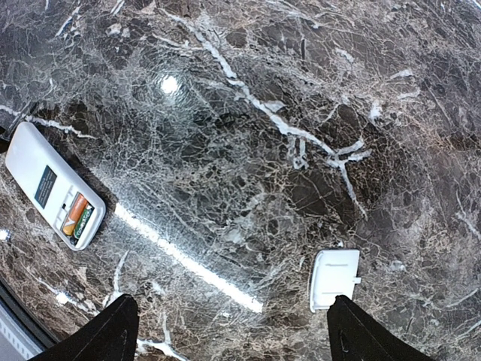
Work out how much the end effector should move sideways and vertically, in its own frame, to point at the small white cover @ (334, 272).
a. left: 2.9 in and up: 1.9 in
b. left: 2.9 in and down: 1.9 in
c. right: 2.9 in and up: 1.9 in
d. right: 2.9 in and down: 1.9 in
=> d
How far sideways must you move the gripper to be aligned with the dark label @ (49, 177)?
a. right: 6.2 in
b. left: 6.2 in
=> b
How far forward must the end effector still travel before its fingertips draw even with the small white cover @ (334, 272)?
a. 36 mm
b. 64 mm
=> b
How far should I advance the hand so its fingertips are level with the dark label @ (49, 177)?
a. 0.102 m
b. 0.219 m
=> a
